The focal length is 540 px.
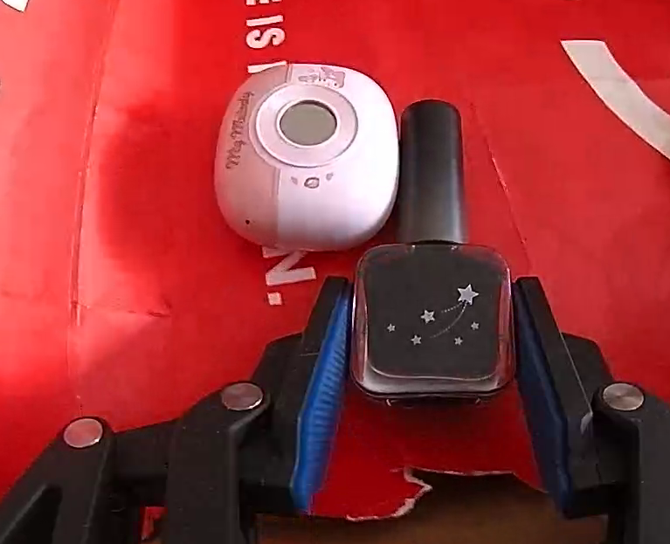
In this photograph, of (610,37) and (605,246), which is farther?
(610,37)

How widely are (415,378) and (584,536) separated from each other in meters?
0.046

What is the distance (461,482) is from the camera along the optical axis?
0.332ft

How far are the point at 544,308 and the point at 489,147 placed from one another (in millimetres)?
65

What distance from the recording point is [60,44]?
138 millimetres

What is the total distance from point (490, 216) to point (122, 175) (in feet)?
0.332

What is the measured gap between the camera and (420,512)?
9.6cm

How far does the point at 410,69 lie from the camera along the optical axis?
0.162 metres

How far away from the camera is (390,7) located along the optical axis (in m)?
0.173

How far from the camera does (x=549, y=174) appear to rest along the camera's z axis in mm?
147

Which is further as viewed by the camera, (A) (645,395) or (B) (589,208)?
(B) (589,208)

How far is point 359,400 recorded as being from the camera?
0.124 m

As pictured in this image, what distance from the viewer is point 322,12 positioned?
17.4 cm

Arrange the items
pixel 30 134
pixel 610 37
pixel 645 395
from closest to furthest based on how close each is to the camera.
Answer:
pixel 645 395 < pixel 30 134 < pixel 610 37

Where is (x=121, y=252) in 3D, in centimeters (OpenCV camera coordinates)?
(-5.5, -0.3, 13.1)

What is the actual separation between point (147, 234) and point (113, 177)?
0.71 inches

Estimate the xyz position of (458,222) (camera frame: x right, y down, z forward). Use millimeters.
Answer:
(29, -11, 124)

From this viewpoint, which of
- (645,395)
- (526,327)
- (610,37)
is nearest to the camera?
(645,395)

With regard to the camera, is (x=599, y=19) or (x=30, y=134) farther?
(x=599, y=19)

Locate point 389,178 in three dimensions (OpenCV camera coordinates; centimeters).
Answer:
(1.3, -2.2, 12.7)

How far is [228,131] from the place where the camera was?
0.128m

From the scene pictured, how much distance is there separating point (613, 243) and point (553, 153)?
33mm

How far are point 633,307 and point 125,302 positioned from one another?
0.133 m
